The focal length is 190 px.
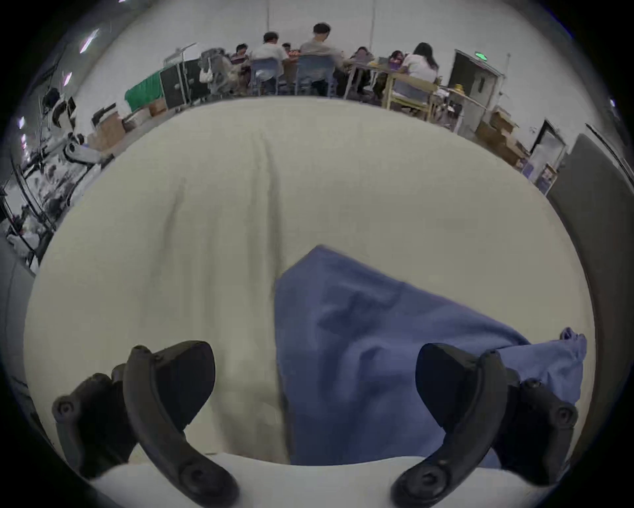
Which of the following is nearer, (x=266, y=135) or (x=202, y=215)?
(x=202, y=215)

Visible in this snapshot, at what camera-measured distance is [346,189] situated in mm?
210

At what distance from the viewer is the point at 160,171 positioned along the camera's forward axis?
23.6 cm

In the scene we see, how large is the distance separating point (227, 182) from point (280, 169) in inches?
2.80

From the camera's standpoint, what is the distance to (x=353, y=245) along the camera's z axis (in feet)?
0.54

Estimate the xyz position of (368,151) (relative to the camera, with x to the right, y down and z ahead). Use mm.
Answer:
(86, -174, 277)

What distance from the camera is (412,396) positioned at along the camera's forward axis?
0.312 ft

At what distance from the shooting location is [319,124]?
0.34 meters

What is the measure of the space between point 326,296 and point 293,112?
19.08 inches

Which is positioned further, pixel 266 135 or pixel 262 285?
pixel 266 135

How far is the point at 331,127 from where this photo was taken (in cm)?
33.2

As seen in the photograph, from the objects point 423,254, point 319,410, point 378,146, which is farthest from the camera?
point 378,146

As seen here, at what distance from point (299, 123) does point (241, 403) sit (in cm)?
45.5

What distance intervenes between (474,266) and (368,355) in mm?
158

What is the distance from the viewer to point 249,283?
5.43 inches

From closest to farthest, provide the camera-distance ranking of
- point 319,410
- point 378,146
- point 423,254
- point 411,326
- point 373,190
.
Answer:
point 319,410
point 411,326
point 423,254
point 373,190
point 378,146

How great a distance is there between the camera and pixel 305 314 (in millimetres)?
127

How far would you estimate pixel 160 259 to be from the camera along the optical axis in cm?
14.2

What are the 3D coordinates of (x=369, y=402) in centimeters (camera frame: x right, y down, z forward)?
(3.4, 9.6, 9.5)

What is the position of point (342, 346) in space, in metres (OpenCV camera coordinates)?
(0.017, 0.062, 0.117)

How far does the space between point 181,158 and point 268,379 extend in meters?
0.37

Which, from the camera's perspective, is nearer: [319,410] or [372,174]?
[319,410]

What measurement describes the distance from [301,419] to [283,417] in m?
0.01
